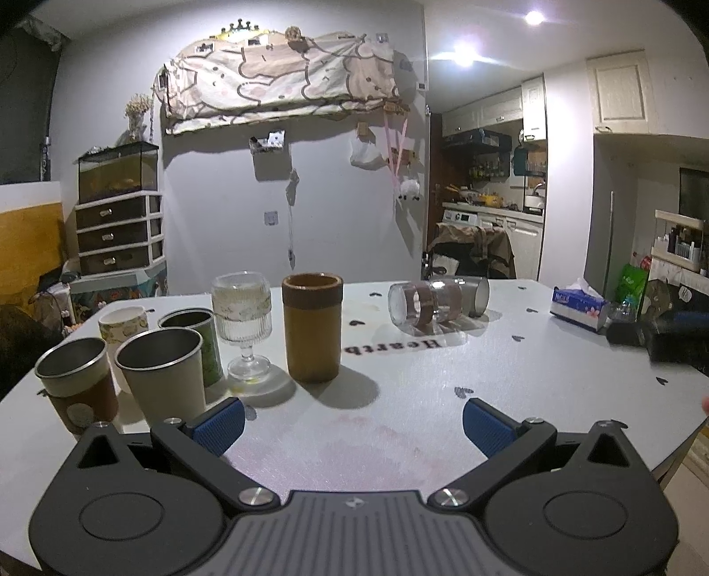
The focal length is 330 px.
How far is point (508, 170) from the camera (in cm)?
272.3
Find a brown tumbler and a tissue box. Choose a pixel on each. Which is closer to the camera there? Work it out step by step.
Brown tumbler: at (311, 297), depth ~ 35.8 cm
Tissue box: at (577, 306), depth ~ 55.5 cm
Depths: 35.8 < 55.5
Answer: brown tumbler
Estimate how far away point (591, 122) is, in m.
1.243
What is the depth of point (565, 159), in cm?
155.3
